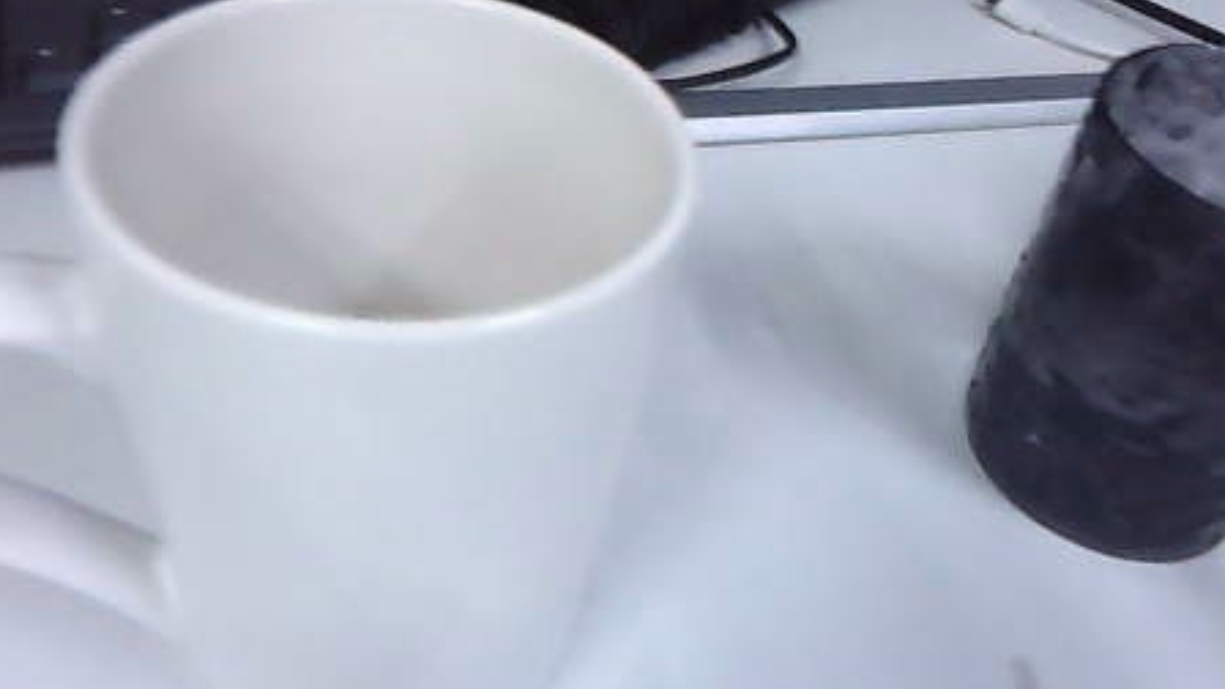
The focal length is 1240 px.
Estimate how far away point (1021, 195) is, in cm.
40.8
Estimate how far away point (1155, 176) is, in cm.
23.6
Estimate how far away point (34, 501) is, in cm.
20.2
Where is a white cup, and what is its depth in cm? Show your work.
Location: (378, 214)
Opposite edges: (128, 614), (524, 10)
Span in the image = sqrt((524 - 128)**2 + (614 - 10)**2) = 722 px
True span ~ 12.2 cm
Depth = focal length * true span / span in the image = 1240 * 12.2 / 722 = 21.0 cm
